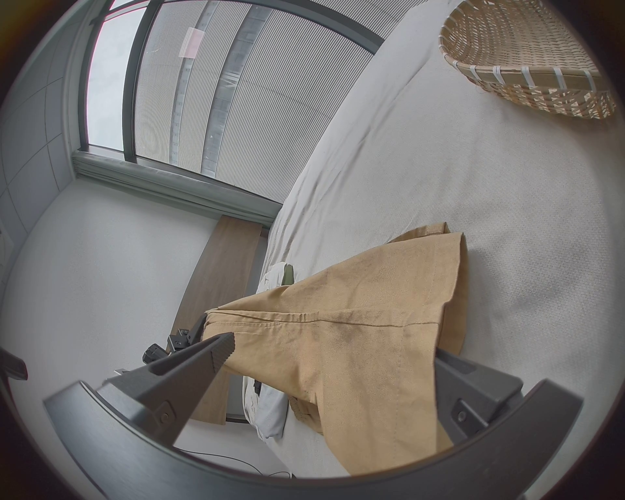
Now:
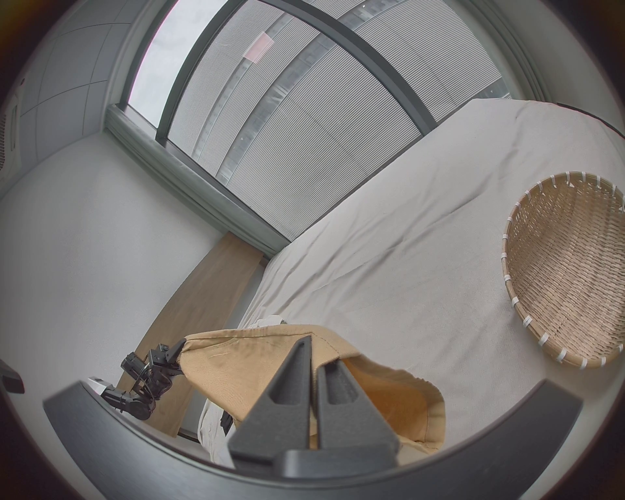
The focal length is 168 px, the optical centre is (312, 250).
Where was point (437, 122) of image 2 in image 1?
[383, 38]
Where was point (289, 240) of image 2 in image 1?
[282, 203]
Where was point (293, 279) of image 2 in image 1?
[289, 227]
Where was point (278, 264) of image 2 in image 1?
[277, 226]
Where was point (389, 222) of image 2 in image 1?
[357, 126]
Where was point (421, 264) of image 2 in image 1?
[391, 134]
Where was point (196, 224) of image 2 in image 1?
[190, 220]
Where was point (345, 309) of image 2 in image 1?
[334, 215]
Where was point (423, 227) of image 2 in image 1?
[386, 108]
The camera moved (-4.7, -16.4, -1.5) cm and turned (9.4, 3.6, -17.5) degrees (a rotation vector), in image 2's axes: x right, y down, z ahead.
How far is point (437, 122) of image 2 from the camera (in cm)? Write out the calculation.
In image 1: (383, 38)
Lens distortion: too large to triangulate
Estimated depth ≈ 69.0 cm
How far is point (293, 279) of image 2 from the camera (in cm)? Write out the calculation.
In image 1: (289, 227)
Lens distortion: small
With the camera's turn undone = (289, 227) rotated by (-9.4, -3.6, 17.5) degrees = (282, 247)
Disparity in y = 247 - 279 = -32 px
Pixels from centre = 247 - 250 = -3 px
Depth = (focal length × move down - pixels from centre × move ahead) / disparity = (168 × (-16.4) - (-3) × (-1.5)) / (-32) = (-2755.2 - 4.5) / (-32) = -2759.7 / (-32) = 86.2 cm
